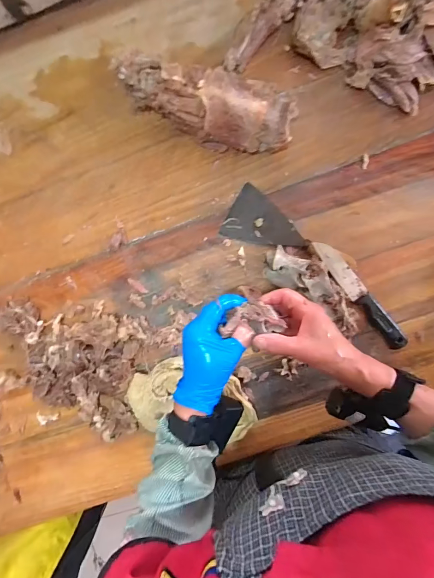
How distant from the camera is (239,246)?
1.819 feet

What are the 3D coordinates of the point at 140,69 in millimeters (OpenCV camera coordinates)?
(-101, -286, 467)

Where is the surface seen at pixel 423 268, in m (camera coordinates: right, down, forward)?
(0.319, -0.031, 0.543)

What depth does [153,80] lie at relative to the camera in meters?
0.48

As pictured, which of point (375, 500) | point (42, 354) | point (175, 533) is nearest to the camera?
point (375, 500)

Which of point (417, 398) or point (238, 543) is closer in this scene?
point (238, 543)

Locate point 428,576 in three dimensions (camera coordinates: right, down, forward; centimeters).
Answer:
(11.7, 16.0, 18.1)

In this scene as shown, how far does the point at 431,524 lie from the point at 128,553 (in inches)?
10.40

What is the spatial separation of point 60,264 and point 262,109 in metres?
0.39

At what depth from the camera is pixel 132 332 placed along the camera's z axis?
0.54m

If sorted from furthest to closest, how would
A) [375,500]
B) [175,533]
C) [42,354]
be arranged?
[42,354] > [175,533] > [375,500]

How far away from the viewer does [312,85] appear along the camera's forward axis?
557 mm

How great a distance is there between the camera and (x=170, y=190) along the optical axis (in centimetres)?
56.1

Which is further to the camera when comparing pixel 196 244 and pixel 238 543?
pixel 196 244

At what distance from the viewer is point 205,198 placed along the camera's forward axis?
0.56 m

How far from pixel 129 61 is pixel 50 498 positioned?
2.218 feet

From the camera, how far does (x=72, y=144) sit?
0.56m

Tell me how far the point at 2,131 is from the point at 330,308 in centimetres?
59.0

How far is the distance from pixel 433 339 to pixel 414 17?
0.47 metres

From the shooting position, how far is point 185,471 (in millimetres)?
355

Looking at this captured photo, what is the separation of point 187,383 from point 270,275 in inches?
9.14

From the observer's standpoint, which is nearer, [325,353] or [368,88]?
[325,353]

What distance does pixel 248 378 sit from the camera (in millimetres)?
544
